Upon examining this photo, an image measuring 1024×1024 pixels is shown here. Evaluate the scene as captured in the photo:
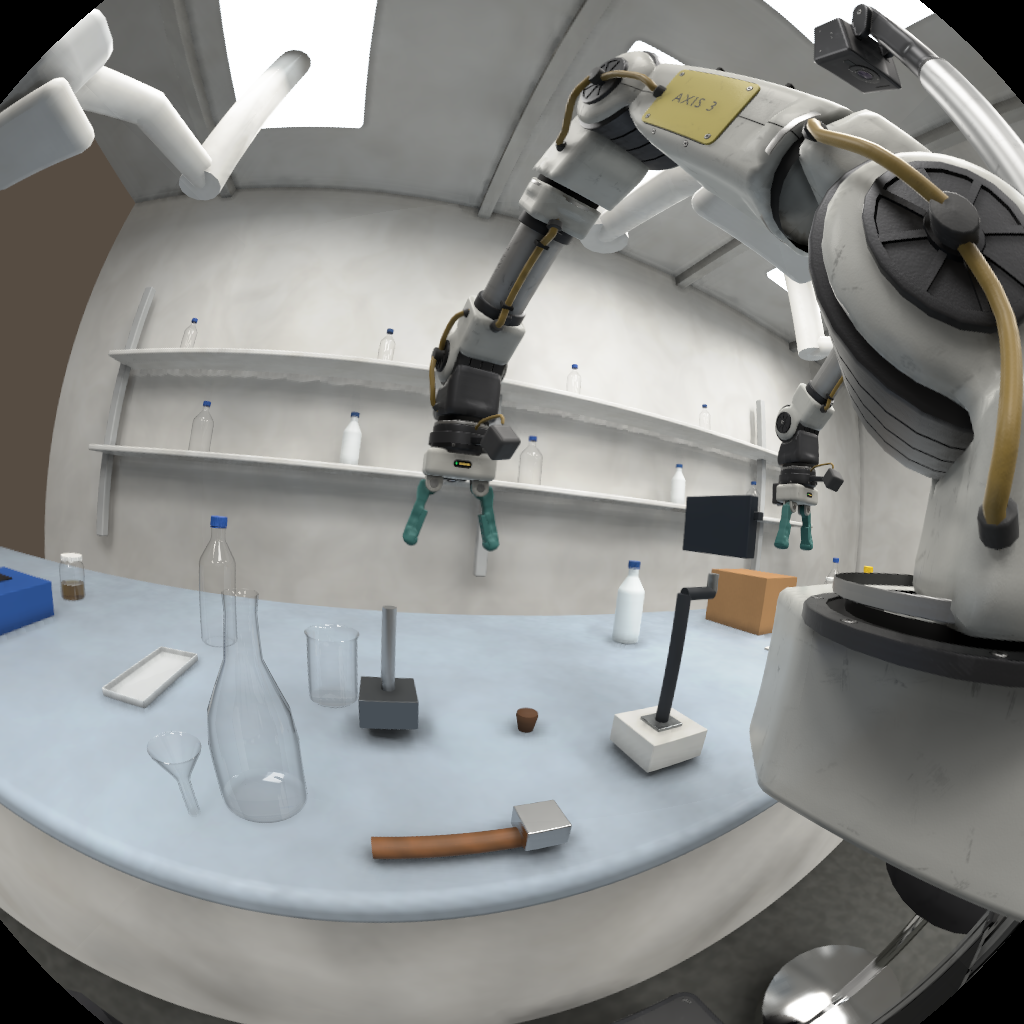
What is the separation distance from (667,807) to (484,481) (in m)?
0.477

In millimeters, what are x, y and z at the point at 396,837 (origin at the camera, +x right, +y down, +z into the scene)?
(-117, 329, 291)

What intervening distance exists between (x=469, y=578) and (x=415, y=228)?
7.025ft

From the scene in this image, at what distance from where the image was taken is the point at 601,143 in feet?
0.647

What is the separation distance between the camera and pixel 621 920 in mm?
376

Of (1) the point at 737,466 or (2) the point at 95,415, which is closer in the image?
(2) the point at 95,415

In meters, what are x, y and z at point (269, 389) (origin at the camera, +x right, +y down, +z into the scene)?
(-1.275, -0.644, 1.736)

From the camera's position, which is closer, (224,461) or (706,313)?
(224,461)

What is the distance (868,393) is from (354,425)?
1866 millimetres

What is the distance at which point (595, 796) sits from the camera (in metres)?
0.420

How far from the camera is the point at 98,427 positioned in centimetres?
135.9

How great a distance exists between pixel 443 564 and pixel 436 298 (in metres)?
1.501

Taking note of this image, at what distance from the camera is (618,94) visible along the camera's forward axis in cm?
15.0

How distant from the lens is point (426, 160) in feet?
5.271

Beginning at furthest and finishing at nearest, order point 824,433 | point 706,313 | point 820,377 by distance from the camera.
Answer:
1. point 824,433
2. point 706,313
3. point 820,377

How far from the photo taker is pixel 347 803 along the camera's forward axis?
0.352 metres

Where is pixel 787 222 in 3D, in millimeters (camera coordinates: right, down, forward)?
(131, -137, 118)

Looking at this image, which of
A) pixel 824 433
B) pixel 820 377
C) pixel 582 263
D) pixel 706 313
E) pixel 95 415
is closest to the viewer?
pixel 820 377

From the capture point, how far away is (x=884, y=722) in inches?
2.73

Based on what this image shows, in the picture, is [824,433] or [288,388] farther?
[824,433]

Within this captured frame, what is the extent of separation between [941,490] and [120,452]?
241.8 centimetres

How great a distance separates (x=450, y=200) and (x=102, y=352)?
2.448 metres

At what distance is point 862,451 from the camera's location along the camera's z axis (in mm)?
3560
